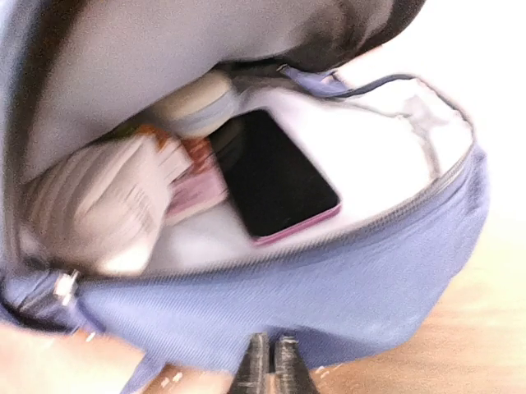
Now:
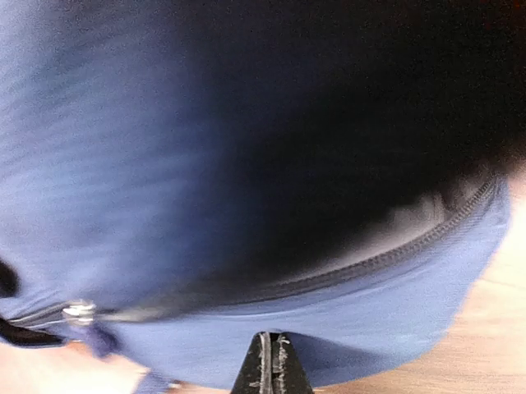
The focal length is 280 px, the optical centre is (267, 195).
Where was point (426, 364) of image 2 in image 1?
[419, 355]
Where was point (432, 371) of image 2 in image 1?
[425, 362]
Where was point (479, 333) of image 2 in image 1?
[474, 325]
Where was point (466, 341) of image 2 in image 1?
[460, 332]
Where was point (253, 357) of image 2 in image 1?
on the gripper
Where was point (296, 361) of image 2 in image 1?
on the gripper
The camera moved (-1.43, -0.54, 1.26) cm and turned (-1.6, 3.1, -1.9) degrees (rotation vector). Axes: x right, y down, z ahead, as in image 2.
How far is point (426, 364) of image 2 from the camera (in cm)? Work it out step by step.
Match in image 1: (419, 355)
Lens distortion: too large to triangulate
Depth by eye ~ 12.8 cm
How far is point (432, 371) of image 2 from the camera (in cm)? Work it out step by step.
Match in image 1: (425, 362)
Lens distortion: too large to triangulate
Depth by eye ~ 12.4 cm
